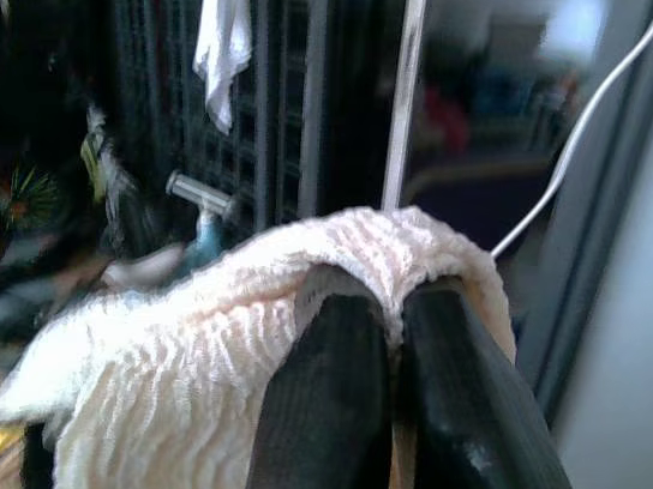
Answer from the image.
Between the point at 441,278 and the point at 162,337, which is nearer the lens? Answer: The point at 441,278
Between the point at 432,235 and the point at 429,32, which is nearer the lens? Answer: The point at 432,235
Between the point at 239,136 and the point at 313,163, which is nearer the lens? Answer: The point at 313,163
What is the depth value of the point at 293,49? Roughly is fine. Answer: 115 centimetres
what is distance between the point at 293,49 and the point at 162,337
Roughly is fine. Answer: 115 centimetres
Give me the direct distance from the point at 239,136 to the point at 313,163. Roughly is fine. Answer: 30 centimetres
